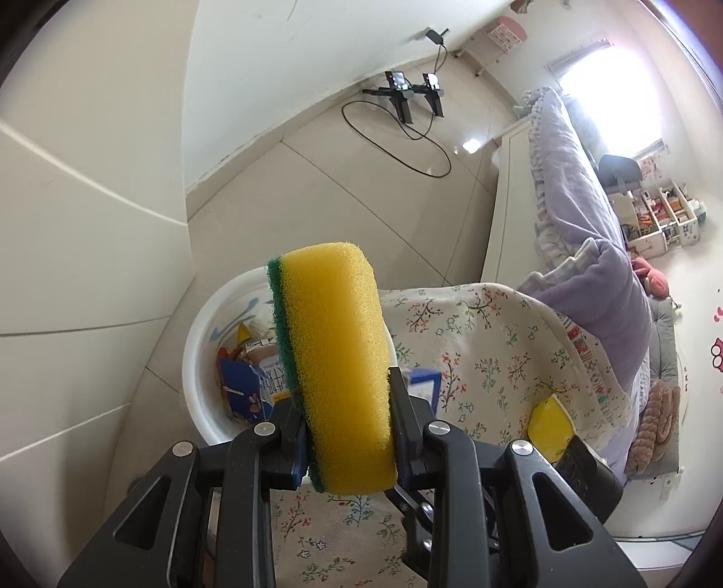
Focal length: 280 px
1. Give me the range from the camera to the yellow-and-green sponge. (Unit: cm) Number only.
8.5
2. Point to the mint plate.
Mint plate not found
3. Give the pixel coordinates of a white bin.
(x=204, y=325)
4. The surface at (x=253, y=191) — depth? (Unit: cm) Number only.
53.5
